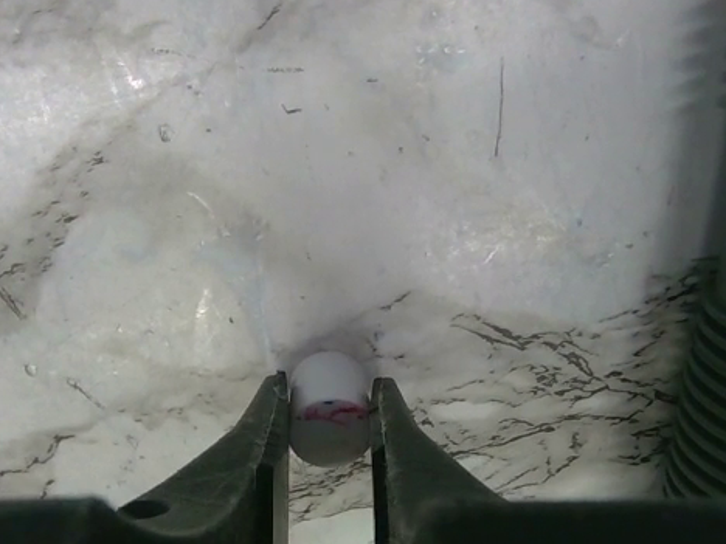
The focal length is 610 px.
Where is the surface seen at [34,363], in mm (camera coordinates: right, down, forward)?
(-82, 23, 149)

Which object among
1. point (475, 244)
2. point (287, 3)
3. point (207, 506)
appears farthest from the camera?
point (475, 244)

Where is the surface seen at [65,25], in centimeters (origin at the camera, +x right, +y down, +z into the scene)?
(-5.9, -4.9, 12.3)

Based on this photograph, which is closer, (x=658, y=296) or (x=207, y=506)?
(x=207, y=506)

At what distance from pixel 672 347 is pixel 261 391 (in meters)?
0.106

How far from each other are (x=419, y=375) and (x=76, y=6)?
0.365ft

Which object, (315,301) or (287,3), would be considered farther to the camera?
(315,301)

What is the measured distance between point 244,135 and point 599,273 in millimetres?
90

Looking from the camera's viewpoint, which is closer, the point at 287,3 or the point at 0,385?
the point at 287,3

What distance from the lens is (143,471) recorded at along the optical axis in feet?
0.535

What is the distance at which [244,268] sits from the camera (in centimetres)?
14.3

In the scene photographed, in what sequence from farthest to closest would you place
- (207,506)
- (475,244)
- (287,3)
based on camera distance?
(475,244)
(287,3)
(207,506)

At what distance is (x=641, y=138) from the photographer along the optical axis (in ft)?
0.449

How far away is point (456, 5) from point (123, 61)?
6.8 centimetres

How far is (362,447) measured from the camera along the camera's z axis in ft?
0.457

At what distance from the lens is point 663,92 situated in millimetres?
134

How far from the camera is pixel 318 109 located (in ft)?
0.431

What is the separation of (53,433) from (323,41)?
0.392 ft

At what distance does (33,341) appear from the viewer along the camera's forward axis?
0.483 ft

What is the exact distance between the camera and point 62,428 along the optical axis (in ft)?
0.514

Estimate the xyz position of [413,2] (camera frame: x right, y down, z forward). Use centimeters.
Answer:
(1.0, -5.4, 12.5)

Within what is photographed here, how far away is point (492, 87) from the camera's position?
0.131 meters

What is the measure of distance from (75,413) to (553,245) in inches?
5.03
